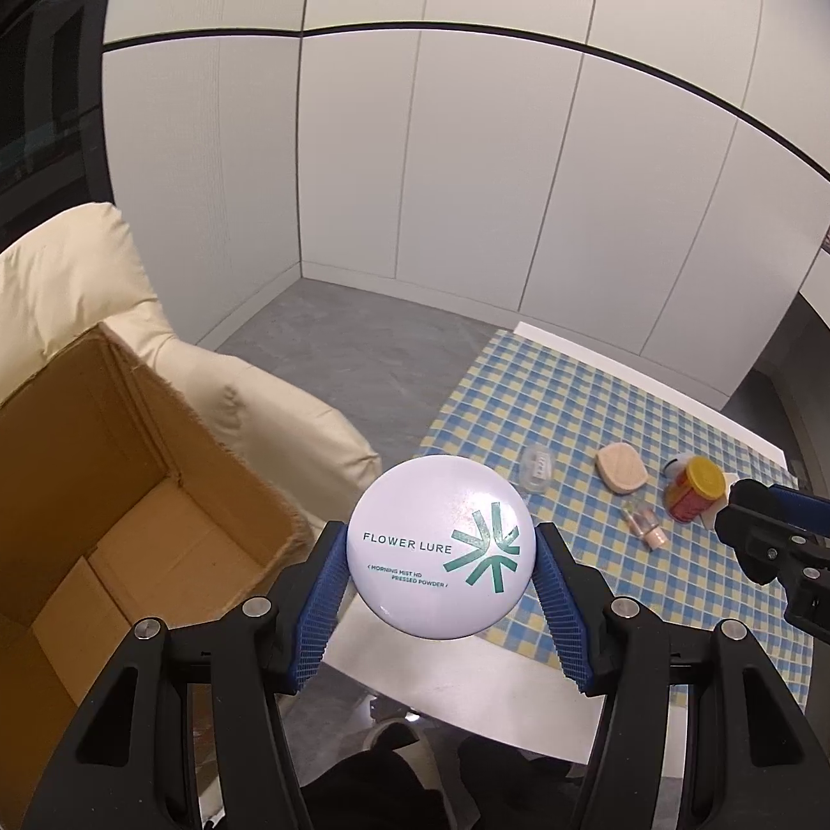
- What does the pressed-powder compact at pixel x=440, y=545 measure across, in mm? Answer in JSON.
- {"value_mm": 56}
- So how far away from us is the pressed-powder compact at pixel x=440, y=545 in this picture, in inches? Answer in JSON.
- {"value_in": 4.3}
